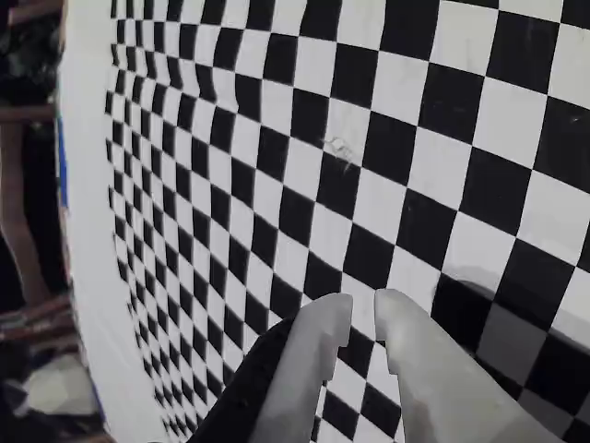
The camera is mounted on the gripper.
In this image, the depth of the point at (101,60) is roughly 0.376 metres.
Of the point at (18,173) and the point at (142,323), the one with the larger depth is the point at (18,173).
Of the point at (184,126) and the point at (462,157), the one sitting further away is the point at (184,126).
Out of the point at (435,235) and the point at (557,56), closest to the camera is the point at (557,56).
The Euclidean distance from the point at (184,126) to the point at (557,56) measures 0.207 metres.
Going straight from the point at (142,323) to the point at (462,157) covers 0.342 metres.
